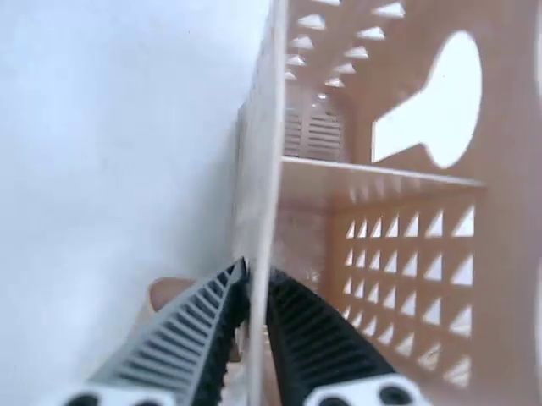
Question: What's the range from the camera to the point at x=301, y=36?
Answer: 22.0 cm

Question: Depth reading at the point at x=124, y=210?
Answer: 26.9 cm

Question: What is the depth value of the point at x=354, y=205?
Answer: 23.5 cm

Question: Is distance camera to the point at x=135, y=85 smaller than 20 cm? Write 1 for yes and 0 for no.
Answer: 0

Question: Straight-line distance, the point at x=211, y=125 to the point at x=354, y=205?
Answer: 11.5 cm

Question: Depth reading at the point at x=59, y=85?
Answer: 27.6 cm

